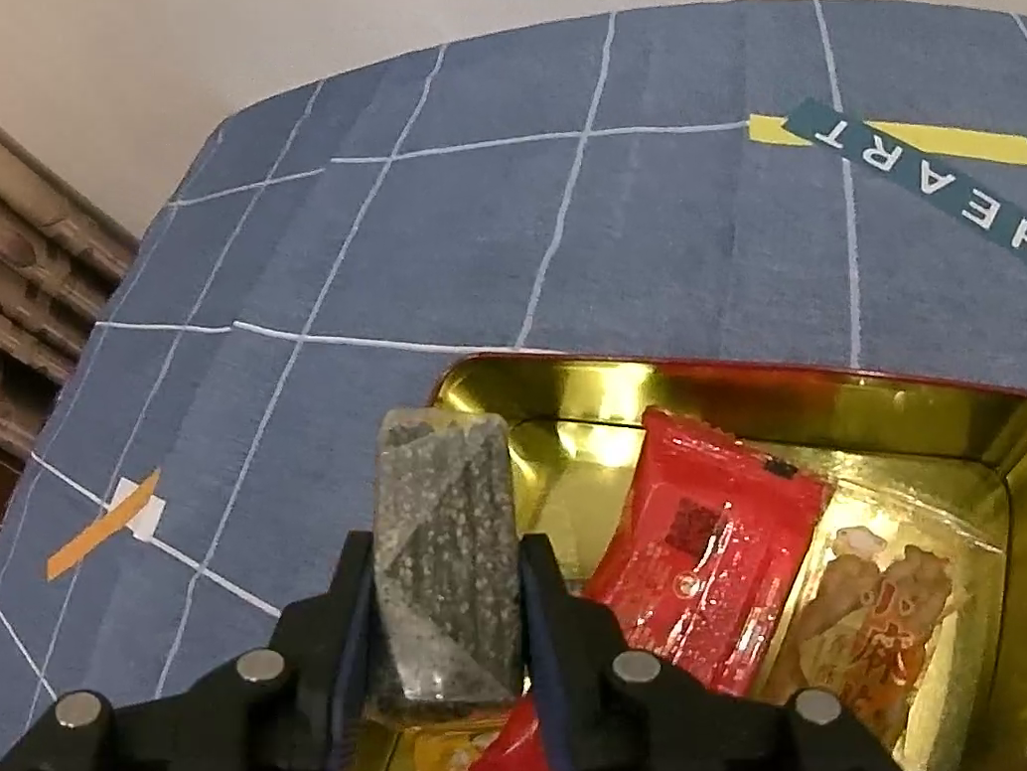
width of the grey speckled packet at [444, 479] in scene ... 2.6cm
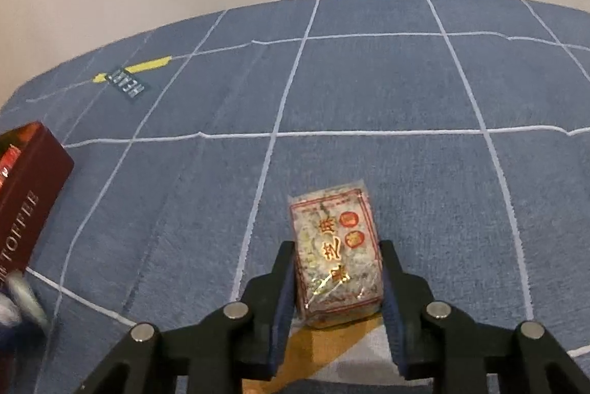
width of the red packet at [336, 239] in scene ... 3.0cm
